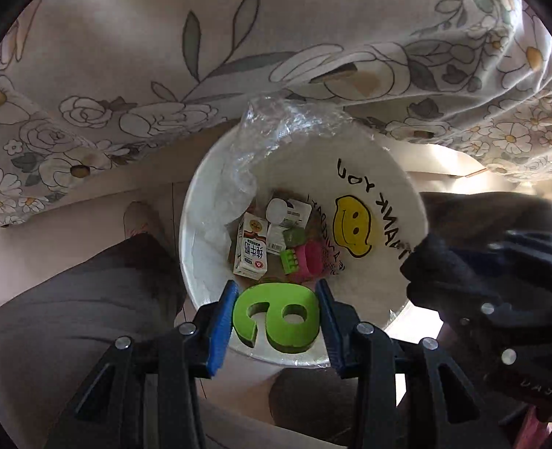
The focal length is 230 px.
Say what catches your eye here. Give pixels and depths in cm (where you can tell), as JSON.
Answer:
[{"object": "white packet", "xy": [286, 222], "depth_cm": 40.4}, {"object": "floral bedspread", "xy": [166, 61]}, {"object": "white trash bin", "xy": [403, 178], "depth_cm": 20.5}, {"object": "milk carton", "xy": [252, 250], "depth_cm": 36.6}, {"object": "green foam number", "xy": [276, 323], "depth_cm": 9.6}]

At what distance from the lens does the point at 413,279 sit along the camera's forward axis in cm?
9.5

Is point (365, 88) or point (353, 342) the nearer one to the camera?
point (353, 342)

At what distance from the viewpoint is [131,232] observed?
363 millimetres

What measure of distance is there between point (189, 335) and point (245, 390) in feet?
1.644

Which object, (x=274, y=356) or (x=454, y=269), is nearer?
(x=454, y=269)

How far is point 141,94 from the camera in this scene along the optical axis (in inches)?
2.92

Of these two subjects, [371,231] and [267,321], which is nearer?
[267,321]

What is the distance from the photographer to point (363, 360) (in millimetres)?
61

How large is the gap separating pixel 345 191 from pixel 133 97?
27.4 centimetres

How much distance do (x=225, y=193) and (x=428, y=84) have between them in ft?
0.669

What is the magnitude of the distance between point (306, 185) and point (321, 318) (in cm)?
27.1

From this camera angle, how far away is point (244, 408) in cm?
42.0

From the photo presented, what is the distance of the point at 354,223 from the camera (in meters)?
0.310

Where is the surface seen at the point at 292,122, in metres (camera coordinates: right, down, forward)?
(0.011, -0.066, 0.133)

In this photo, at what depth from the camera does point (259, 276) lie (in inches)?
14.20

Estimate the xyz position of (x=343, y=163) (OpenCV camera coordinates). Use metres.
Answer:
(0.079, -0.073, 0.250)

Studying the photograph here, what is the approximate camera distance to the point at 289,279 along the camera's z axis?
1.272 ft
